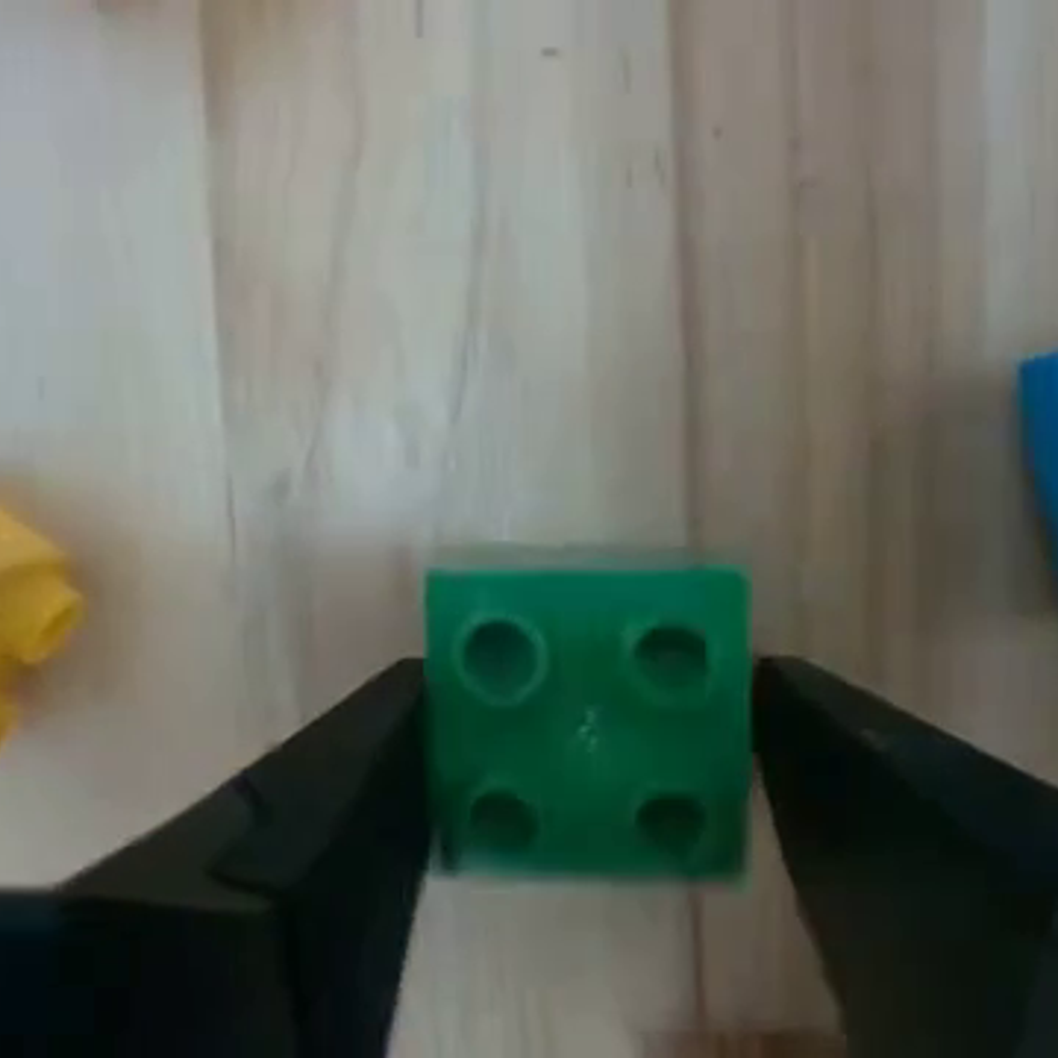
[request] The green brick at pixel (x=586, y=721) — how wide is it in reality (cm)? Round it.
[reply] 3 cm.
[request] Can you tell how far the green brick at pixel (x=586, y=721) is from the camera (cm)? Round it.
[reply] 9 cm.
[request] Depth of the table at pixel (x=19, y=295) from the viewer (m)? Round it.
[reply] 0.11 m.
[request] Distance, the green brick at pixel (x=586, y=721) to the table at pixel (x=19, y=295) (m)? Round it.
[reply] 0.08 m.
